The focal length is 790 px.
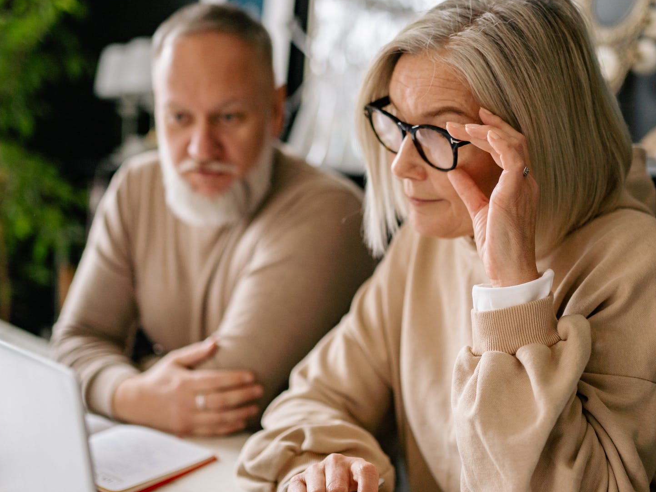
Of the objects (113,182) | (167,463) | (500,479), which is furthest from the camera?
(113,182)

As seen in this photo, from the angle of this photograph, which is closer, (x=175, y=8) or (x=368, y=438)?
(x=368, y=438)

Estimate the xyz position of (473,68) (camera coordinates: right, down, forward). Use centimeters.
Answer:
(19, -23, 102)

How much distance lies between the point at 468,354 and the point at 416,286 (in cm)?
38

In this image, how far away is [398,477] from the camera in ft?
6.08

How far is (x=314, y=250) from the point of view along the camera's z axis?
1651mm

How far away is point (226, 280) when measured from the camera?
5.97 ft

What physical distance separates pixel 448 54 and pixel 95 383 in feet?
3.30

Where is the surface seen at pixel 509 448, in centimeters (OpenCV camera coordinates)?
(20, 22, 84)

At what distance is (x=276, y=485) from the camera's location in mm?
1083

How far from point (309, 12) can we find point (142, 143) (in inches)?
43.6

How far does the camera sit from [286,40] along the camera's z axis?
3.36 metres

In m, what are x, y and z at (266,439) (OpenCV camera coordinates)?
(-0.09, 0.28, 1.15)

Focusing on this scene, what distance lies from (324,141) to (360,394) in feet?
5.64

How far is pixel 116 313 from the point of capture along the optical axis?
1911mm

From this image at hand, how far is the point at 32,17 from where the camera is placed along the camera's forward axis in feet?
12.5

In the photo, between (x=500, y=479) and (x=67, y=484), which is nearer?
(x=67, y=484)

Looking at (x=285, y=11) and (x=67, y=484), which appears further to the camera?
(x=285, y=11)

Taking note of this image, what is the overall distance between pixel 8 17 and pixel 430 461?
3.39m

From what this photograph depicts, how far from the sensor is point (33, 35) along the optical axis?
3.84 metres

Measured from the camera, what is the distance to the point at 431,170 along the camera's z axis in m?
1.10

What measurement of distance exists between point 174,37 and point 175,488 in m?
1.04

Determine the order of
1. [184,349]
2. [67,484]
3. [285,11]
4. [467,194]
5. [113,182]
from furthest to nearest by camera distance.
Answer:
[285,11]
[113,182]
[184,349]
[467,194]
[67,484]
